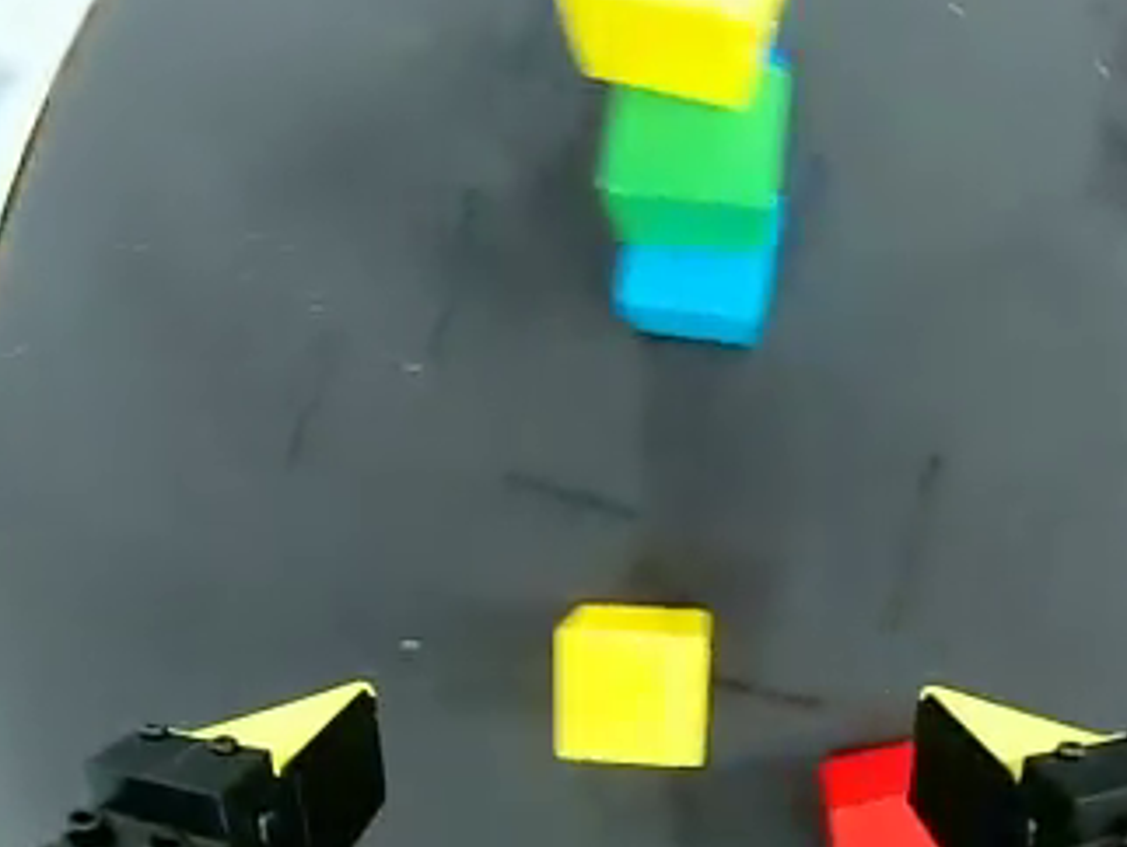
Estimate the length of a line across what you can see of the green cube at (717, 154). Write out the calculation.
True span ≈ 3.1 cm
Opposite edges: (603, 154), (782, 154)
Span in the image = 782 − 603 = 179 px
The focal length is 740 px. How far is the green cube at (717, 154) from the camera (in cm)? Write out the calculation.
Depth = focal length × true span ÷ span in the image = 740 × 3.1 ÷ 179 = 12.8 cm
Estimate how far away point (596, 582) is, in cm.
17.8
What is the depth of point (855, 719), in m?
0.170
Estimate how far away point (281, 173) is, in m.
0.194
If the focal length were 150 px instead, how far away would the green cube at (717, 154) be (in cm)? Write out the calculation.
Depth = focal length × true span ÷ span in the image = 150 × 3.1 ÷ 179 = 2.6 cm
